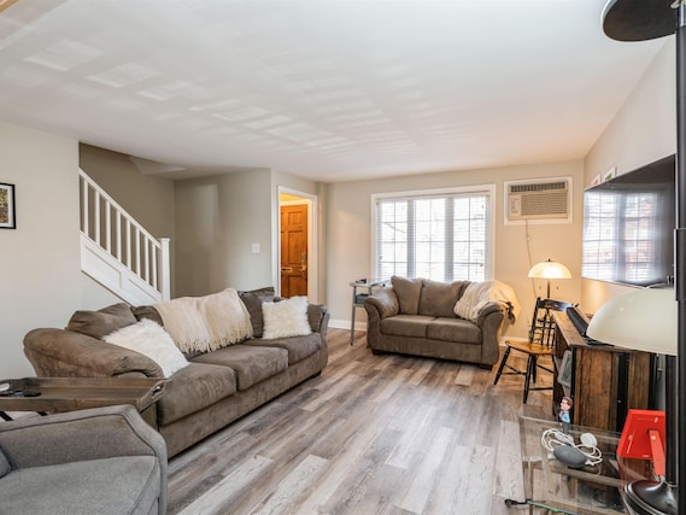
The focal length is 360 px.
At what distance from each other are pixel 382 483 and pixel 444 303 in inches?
109

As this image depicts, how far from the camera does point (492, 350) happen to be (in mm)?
3668

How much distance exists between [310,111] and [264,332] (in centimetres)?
189

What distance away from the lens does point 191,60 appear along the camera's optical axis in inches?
78.0

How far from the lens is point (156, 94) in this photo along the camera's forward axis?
241 centimetres

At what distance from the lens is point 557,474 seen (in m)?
1.39

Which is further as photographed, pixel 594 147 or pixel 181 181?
pixel 181 181

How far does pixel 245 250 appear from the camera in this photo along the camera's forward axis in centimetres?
489

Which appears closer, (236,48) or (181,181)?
(236,48)

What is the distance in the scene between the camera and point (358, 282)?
5041 mm

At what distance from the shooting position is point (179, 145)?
3.61 m

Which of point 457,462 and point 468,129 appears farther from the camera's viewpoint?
point 468,129

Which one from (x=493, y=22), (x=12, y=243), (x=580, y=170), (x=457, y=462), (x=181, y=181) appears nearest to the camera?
(x=493, y=22)

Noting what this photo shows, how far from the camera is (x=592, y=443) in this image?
151 cm

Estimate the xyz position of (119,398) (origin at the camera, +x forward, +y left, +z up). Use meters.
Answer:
(1.60, 0.99, -0.63)

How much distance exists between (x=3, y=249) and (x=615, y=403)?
4467 mm

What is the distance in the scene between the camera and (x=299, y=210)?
6.09 meters

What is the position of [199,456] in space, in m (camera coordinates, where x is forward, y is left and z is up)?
(2.15, 0.86, -1.19)

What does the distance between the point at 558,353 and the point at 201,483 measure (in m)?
2.62

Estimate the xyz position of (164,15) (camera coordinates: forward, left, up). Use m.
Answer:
(1.59, 0.78, 1.07)

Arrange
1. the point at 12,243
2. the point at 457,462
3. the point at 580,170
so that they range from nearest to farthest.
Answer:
the point at 457,462 → the point at 12,243 → the point at 580,170

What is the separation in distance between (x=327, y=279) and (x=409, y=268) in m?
1.36

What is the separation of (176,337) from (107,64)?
1.78 m
